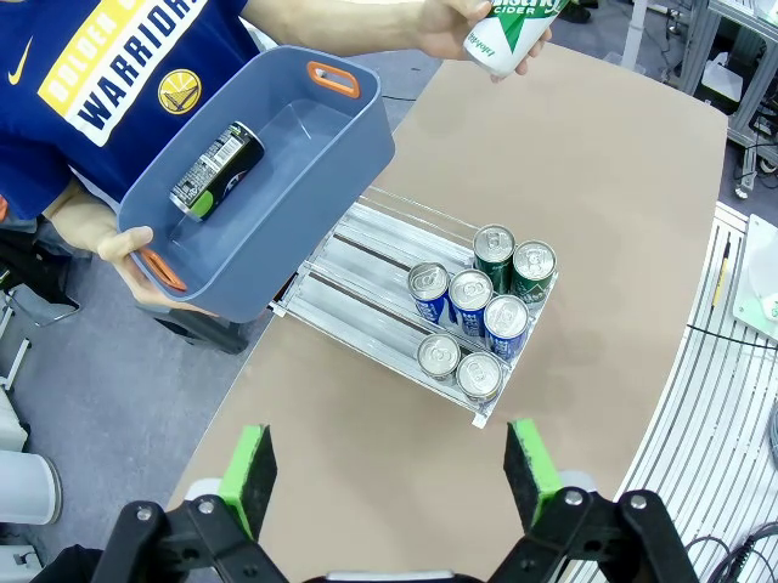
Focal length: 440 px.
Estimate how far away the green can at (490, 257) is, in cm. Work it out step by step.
True size ≈ 4.4 cm
Endpoints: (475, 256), (511, 260)
Size in pixels = √((511 − 475)² + (260 − 256)²) = 36 px
Distance from the camera = focal length × true size ÷ size in pixels = 440 × 4.4 ÷ 36 = 53.8 cm
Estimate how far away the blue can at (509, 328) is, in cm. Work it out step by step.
True size ≈ 4.8 cm
Endpoints: (486, 328), (528, 328)
Size in pixels = 528 − 486 = 42 px
Distance from the camera = focal length × true size ÷ size in pixels = 440 × 4.8 ÷ 42 = 50.3 cm
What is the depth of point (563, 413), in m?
0.56
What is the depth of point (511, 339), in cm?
47.6
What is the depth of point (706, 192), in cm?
61.1
